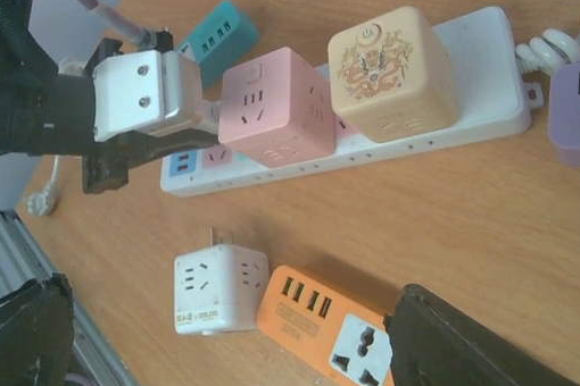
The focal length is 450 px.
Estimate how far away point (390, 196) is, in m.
0.307
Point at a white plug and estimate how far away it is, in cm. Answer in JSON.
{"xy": [221, 279], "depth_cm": 30.8}
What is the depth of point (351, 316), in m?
0.267
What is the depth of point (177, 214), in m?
0.440
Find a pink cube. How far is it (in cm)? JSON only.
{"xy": [275, 118], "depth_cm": 27.9}
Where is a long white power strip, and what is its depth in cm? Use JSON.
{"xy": [496, 98], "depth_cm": 25.6}
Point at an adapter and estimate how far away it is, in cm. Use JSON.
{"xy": [324, 327], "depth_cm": 27.6}
